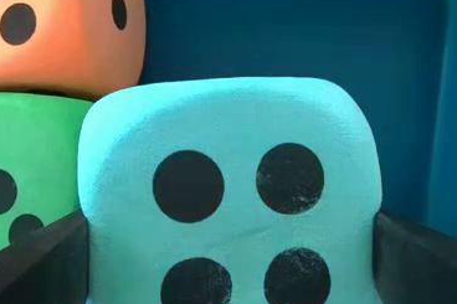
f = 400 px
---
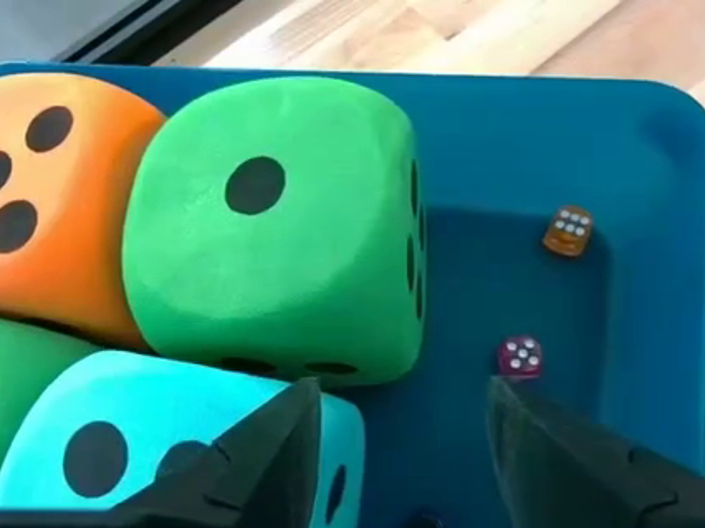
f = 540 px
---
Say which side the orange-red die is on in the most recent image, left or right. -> left
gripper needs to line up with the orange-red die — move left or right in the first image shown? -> left
